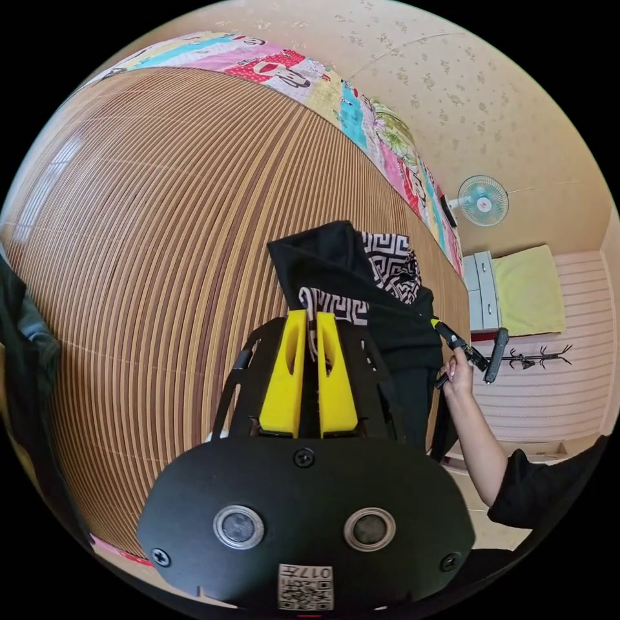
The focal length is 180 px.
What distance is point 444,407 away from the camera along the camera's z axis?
1.666 ft

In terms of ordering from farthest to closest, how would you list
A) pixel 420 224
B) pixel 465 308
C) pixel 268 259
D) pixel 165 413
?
pixel 465 308 > pixel 420 224 > pixel 268 259 > pixel 165 413

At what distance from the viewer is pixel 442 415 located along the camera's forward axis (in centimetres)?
51.2

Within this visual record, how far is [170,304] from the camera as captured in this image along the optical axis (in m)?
0.118

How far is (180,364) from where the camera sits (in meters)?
0.119

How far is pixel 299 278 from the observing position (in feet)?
0.613

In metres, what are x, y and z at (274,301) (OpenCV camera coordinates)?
(-0.038, -0.015, 0.176)

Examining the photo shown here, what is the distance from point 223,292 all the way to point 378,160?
0.588m

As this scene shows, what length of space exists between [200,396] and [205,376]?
18 millimetres

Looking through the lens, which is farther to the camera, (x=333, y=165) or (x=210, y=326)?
(x=333, y=165)

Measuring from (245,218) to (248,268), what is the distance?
53 mm

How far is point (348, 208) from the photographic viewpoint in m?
0.264

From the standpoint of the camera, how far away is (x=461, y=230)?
1.324m

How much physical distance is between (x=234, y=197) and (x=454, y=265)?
1.075 meters

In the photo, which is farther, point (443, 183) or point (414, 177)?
point (443, 183)

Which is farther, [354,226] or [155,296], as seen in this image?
[354,226]

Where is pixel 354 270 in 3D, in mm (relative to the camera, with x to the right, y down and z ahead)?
(57, -63, 236)

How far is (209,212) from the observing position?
0.137m

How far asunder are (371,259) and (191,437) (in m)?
0.321

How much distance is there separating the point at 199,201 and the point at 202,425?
201 millimetres

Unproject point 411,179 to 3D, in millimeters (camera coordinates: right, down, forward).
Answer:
(408, -569, 558)

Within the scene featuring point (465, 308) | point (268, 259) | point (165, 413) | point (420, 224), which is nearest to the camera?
point (165, 413)

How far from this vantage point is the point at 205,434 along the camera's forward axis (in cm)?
12.2
